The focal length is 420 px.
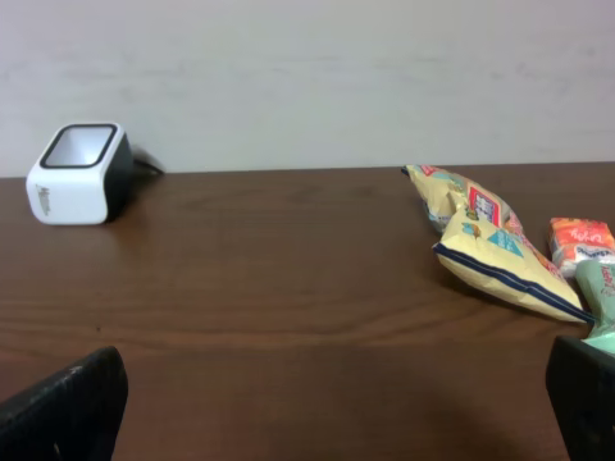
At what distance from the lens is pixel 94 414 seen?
0.079 meters

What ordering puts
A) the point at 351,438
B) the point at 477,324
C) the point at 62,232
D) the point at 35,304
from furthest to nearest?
the point at 62,232 → the point at 35,304 → the point at 477,324 → the point at 351,438

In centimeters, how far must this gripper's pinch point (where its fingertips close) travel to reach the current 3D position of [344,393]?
20.0

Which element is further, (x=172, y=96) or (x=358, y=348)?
(x=172, y=96)

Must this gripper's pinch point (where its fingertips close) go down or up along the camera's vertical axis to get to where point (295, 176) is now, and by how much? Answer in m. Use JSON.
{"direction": "up", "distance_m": 0.112}

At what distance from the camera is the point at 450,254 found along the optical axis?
0.312 metres

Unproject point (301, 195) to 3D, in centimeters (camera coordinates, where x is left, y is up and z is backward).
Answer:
(0.7, 4.6, -54.2)

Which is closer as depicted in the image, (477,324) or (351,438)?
(351,438)

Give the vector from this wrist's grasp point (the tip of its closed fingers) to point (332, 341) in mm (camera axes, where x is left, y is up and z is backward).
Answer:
(-15, -51, -226)

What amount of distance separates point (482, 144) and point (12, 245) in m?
0.612

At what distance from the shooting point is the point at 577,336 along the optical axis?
312 mm

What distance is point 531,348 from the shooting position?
0.996ft

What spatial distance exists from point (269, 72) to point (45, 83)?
0.948 feet

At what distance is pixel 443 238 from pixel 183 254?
0.849 ft

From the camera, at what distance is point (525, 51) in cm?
53.7

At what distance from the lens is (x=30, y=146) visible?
1.945ft

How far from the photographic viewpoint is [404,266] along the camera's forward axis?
0.400 metres

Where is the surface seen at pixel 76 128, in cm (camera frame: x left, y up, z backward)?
(27.9, 12.3, -51.3)

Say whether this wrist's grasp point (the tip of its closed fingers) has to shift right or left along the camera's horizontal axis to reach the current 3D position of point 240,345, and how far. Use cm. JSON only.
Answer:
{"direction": "left", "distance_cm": 5.5}

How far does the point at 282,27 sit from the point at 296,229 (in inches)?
10.12

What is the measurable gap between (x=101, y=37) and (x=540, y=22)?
553 mm

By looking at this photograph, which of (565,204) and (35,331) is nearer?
(35,331)

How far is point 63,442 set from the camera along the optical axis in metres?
0.071

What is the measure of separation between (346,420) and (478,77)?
0.486m

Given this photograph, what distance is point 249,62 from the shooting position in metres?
0.534

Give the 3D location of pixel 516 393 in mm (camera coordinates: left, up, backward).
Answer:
(-141, -110, -271)

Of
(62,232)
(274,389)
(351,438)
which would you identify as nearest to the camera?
(351,438)
